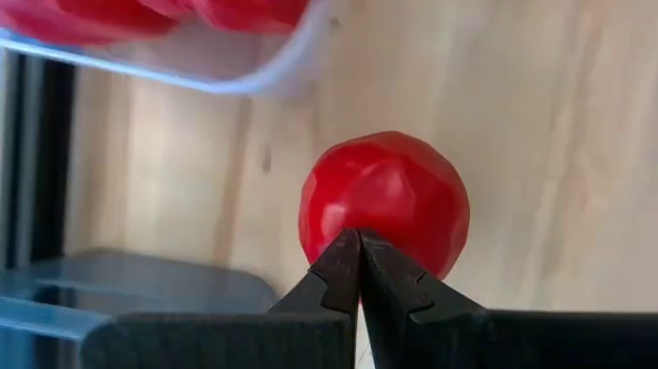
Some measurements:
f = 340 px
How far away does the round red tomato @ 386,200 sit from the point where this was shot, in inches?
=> About 4.1 inches
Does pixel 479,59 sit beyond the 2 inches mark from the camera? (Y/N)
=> Y
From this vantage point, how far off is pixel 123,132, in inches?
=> About 6.5 inches
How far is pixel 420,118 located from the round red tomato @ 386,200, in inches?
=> About 2.4 inches
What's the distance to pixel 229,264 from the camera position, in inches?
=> About 6.6 inches
